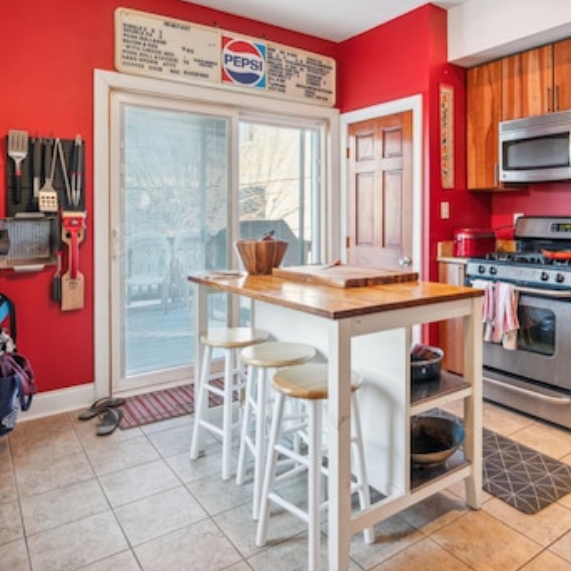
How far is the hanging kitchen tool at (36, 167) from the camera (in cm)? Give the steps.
Edge pixels: (37, 136), (35, 206)
True span across the line of sight ≈ 41.9 cm
Span in the image = √((37 - 35)² + (206 - 136)²) = 70 px
Focal length ≈ 490 px
Distance from the camera = focal length × true span / span in the image = 490 × 41.9 / 70 = 293.3 cm
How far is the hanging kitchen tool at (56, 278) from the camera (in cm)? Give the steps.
Edge pixels: (58, 253), (57, 303)
True span across the line of sight ≈ 30.7 cm
Span in the image = √((58 - 57)² + (303 - 253)²) = 50 px
Distance from the camera = focal length × true span / span in the image = 490 × 30.7 / 50 = 300.9 cm
